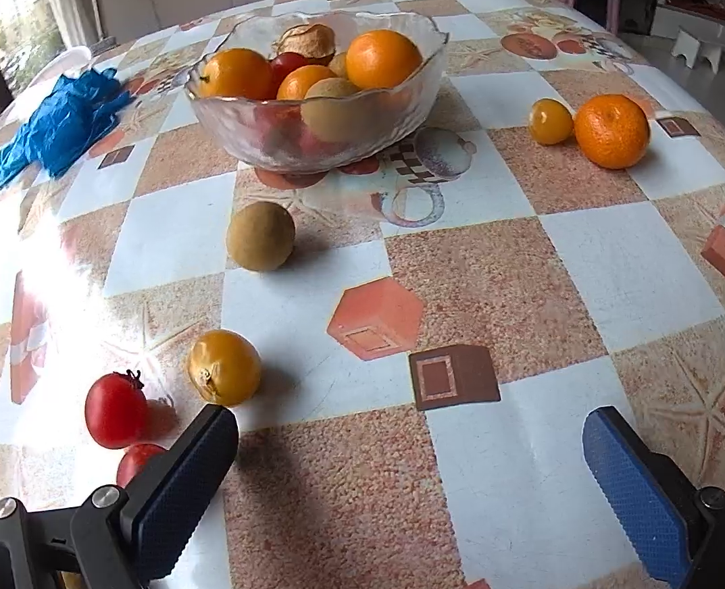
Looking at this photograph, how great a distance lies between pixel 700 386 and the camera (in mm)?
105

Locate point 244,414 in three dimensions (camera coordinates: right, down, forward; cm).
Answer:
(-3.8, 3.8, 12.4)

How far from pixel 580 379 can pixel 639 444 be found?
1.62 inches

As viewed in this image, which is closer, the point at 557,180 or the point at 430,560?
the point at 430,560

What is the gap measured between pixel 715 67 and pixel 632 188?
238.6 centimetres

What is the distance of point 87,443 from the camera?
0.123 metres

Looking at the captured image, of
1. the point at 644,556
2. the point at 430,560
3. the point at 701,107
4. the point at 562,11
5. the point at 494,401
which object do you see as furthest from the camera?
the point at 562,11

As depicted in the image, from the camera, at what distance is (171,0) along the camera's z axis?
1097mm

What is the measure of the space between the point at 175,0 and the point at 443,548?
1.656 metres

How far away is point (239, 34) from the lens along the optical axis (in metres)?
0.195

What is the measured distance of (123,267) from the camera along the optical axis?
0.558 ft

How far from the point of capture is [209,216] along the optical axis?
181mm

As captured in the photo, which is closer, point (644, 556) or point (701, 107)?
point (644, 556)

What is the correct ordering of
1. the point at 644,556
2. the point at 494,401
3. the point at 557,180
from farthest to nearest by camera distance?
the point at 557,180
the point at 494,401
the point at 644,556

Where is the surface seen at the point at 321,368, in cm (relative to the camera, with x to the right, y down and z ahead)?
(-1.3, 2.3, 13.1)

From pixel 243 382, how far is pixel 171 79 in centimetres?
30.6

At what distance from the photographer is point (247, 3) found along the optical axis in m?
1.178

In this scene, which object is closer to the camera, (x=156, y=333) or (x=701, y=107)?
(x=156, y=333)

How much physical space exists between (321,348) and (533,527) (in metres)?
0.085

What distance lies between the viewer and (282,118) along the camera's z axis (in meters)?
0.145

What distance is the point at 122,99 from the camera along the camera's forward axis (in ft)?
0.926

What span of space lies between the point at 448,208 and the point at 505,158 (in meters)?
0.046

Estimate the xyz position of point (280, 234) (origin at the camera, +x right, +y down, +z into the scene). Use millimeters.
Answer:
(-30, -21, 147)
